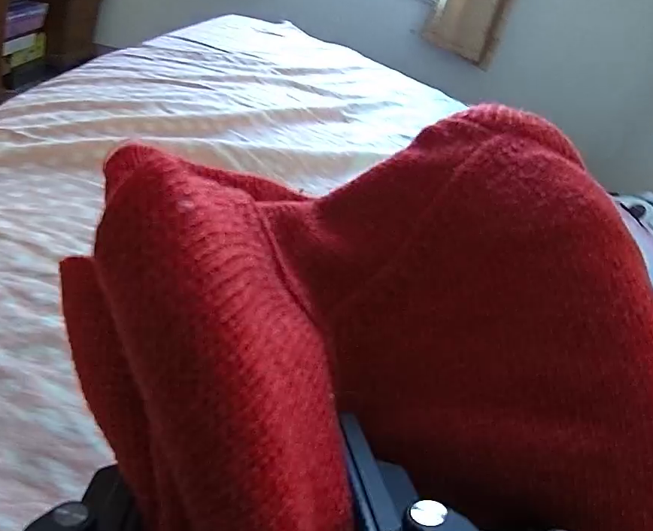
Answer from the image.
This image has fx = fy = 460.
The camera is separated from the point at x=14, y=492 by 140 mm.
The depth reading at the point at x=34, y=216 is 257 mm.
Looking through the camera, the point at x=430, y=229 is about 113 mm away.
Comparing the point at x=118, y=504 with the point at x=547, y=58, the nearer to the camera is the point at x=118, y=504.
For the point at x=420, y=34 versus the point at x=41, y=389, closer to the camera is the point at x=41, y=389.
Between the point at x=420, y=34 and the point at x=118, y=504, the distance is 2261 mm.
